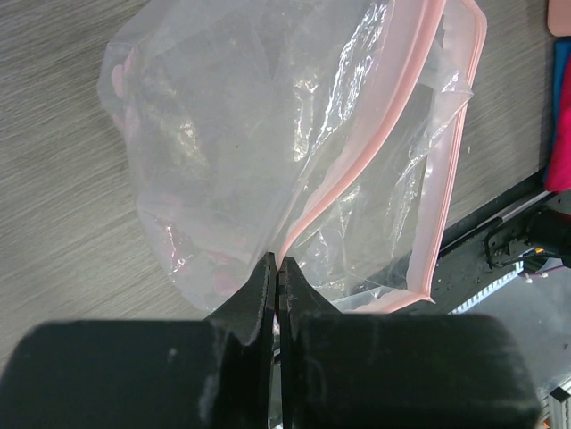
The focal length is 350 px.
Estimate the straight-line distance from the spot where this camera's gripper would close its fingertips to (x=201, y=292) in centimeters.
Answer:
26.5

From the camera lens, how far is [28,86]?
28.9 centimetres

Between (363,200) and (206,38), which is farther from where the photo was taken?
(363,200)

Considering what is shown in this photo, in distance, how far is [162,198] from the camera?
35.7 centimetres

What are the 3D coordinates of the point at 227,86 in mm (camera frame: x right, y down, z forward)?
(-58, -129, 347)

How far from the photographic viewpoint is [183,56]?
32.8cm

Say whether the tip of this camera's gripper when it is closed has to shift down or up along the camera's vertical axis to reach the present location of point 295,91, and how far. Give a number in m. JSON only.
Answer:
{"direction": "up", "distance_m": 0.144}

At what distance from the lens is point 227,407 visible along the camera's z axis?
0.128 ft

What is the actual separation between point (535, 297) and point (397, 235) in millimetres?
375

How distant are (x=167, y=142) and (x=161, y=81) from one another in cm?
5.6

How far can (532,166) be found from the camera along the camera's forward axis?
0.530m

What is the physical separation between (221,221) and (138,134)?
0.117 metres

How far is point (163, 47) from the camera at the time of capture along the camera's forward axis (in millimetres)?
319

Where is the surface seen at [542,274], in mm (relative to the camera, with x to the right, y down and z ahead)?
(456, 103, 615)

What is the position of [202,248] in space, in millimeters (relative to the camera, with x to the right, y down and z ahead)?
(-90, 34, 374)

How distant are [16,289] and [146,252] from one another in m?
0.122

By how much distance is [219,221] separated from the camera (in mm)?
370

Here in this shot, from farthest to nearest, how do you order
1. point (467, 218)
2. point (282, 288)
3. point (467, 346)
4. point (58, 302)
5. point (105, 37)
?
point (467, 218), point (58, 302), point (105, 37), point (282, 288), point (467, 346)

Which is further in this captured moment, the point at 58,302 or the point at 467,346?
the point at 58,302

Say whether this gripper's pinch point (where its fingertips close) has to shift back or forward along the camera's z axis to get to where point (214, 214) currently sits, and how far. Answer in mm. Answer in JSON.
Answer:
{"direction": "forward", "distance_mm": 220}

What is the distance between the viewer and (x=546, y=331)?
685 mm

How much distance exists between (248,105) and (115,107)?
12.4 centimetres

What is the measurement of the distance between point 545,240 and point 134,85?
59.0cm

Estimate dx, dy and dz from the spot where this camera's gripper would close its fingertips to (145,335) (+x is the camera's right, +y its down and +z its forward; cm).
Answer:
(-1.0, -0.7, -11.6)

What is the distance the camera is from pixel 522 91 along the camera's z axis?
47.6 centimetres

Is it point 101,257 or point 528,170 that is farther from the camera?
point 528,170

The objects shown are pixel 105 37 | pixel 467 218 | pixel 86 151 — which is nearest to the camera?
pixel 105 37
